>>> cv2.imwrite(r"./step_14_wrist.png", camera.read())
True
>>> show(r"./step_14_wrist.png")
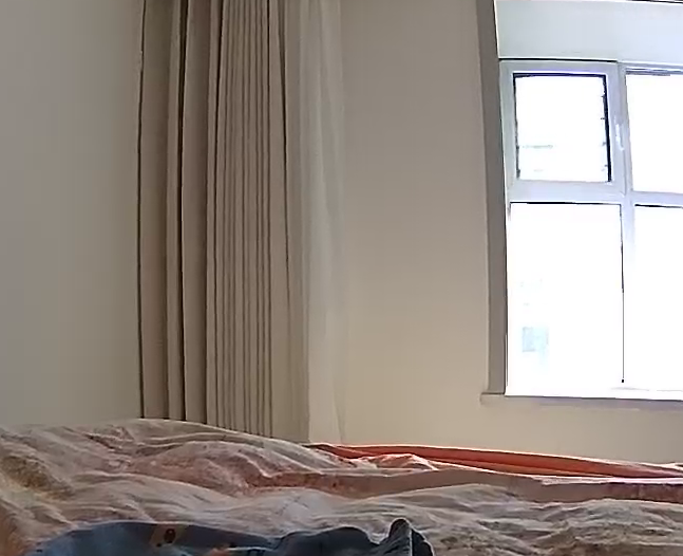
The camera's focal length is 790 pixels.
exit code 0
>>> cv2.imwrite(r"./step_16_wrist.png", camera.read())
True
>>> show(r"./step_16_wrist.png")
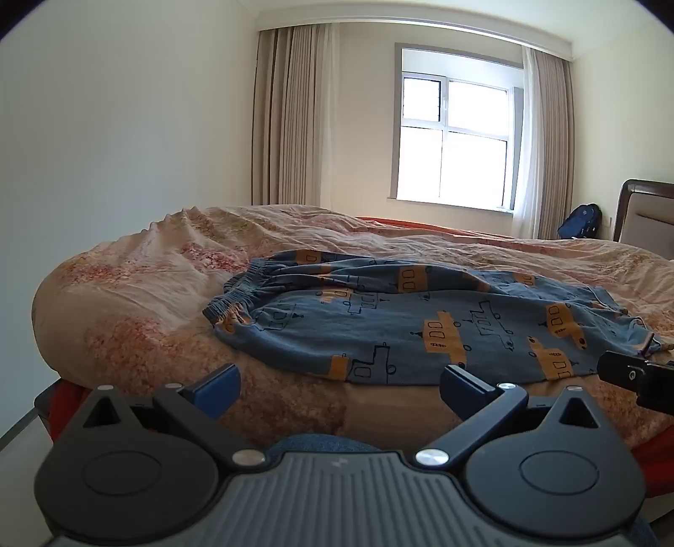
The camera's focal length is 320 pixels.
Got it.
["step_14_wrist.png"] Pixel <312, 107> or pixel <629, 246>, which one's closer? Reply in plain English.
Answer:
Pixel <312, 107> is nearer.
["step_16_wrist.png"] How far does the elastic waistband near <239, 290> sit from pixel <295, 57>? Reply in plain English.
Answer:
Looks like 3.0 m.
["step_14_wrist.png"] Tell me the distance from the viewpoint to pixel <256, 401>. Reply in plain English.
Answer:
The depth is 2.9 m.
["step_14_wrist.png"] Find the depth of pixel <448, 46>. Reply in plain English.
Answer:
About 3.1 m.
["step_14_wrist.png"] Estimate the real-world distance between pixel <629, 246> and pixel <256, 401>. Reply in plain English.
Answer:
Estimated: 1.9 m.
